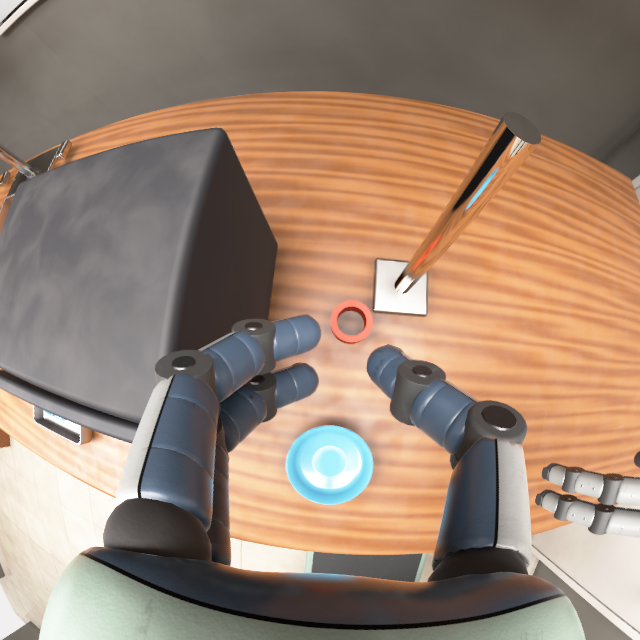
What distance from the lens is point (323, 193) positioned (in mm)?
390

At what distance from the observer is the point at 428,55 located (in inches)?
25.91

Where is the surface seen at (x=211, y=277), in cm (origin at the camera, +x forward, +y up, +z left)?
(18.5, 2.8, 7.2)

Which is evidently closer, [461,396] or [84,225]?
[461,396]

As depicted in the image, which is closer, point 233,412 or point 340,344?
point 233,412

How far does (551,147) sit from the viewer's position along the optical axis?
15.47 inches

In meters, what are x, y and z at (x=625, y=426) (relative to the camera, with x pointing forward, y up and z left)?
(0.304, -0.194, -0.558)

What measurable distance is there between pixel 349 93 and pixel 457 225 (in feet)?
1.423

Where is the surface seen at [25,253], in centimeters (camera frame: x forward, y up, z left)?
(16.1, 5.8, 25.7)

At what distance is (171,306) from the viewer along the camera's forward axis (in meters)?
0.145

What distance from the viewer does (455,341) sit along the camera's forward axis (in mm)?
349

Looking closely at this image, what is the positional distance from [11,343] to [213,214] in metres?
0.210

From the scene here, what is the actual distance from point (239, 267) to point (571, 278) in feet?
1.600

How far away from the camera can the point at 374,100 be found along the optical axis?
16.46 inches

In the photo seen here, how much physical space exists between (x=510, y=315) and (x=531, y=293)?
55 mm

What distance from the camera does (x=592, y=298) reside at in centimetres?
34.5

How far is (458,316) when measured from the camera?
35.4 cm

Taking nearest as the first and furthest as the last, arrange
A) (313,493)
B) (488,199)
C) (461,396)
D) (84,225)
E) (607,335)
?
1. (461,396)
2. (488,199)
3. (84,225)
4. (313,493)
5. (607,335)

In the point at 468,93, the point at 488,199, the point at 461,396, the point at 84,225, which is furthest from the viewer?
the point at 468,93

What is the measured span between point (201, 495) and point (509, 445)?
7.3 cm

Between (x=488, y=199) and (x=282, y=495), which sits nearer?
(x=488, y=199)

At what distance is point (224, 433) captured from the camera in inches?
3.48

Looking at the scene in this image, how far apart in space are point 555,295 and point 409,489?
35.4cm
